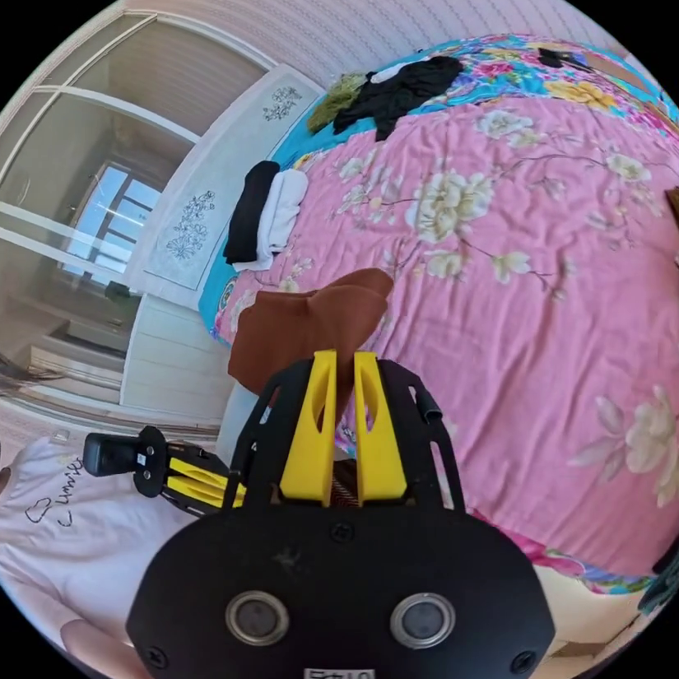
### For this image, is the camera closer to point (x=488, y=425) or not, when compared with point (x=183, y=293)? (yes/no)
yes

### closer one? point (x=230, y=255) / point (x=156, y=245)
point (x=230, y=255)

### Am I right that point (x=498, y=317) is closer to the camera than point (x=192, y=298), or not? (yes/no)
yes

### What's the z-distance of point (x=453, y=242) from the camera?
about 11.0 inches

